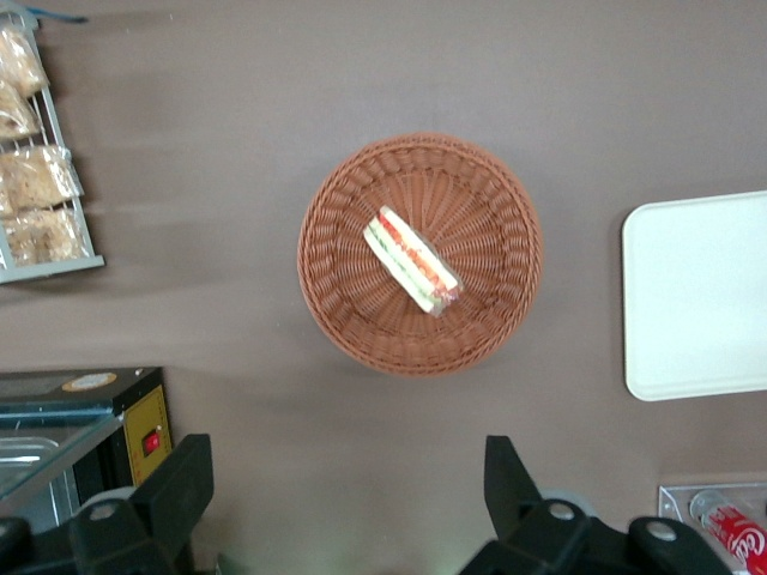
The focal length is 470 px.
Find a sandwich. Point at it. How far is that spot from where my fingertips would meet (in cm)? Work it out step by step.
Where the fingertips would meet: pixel (352, 442), depth ≈ 16.3 cm
Sandwich: pixel (411, 259), depth ≈ 51.7 cm
Ahead = object depth − fingertip depth = 51.7 − 16.3 = 35.4 cm
Right of the fingertips ≈ 4.0 cm
Down from the fingertips ≈ -9.1 cm
Distance = √(ahead² + right² + down²) = √(35.4² + 4.0² + (-9.1)²) = 36.8 cm
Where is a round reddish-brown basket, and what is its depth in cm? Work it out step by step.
Location: (479, 181)
Opposite edges: (352, 356), (487, 154)
Size in the image = √((487 − 352)² + (356 − 154)²) = 243 px
Physical size ≈ 29.0 cm
Depth = focal length × physical size / size in the image = 470 × 29.0 / 243 = 56.1 cm
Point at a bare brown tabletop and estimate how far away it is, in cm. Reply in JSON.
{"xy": [360, 72], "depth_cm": 57.1}
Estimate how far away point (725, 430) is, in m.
0.643
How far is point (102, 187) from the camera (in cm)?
60.4
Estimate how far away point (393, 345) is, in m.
0.605
